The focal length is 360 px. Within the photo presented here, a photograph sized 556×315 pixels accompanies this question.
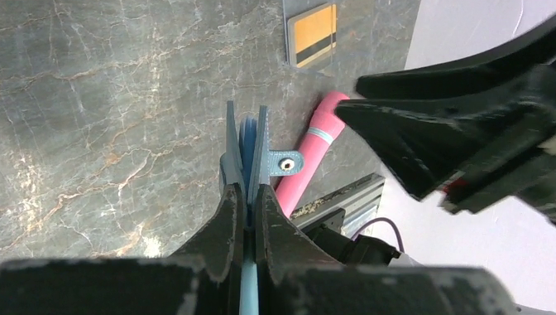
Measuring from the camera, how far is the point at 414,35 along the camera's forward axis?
0.756m

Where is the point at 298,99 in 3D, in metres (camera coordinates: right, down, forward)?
(0.025, -0.076, 0.468)

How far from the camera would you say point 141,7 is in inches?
10.32

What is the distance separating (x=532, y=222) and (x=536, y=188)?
0.641 m

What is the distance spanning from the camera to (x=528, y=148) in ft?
0.555

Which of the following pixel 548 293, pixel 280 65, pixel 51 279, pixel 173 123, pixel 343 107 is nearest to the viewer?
pixel 51 279

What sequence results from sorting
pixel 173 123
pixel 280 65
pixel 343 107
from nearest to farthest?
pixel 343 107, pixel 173 123, pixel 280 65

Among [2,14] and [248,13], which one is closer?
[2,14]

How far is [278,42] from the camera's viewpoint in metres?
0.401

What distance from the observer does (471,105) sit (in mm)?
177

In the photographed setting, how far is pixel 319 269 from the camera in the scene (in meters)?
0.034

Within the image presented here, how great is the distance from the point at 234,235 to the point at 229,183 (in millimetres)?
59

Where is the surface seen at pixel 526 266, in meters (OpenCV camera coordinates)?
(0.484, 0.212, 0.731)

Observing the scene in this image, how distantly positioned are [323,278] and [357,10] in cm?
54.5

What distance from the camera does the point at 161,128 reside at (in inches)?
12.26

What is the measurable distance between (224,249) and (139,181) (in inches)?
9.94

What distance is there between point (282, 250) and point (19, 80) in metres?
0.220

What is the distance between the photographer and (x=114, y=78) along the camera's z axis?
262 millimetres

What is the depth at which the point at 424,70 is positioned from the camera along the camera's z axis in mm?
227

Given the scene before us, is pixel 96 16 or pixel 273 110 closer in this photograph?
pixel 96 16

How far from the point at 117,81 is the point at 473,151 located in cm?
24.2

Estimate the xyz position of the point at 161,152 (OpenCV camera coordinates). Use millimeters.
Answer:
(-106, -5, 319)

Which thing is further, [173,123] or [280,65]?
[280,65]
